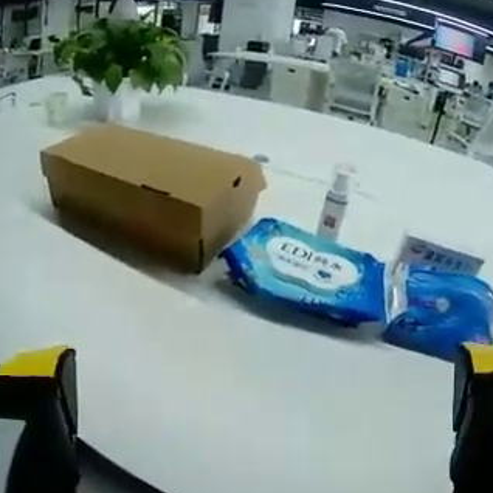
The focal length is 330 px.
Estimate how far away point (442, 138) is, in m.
3.560
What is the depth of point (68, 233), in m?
0.395
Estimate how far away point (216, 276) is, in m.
0.370
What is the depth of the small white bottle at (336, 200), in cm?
42.0
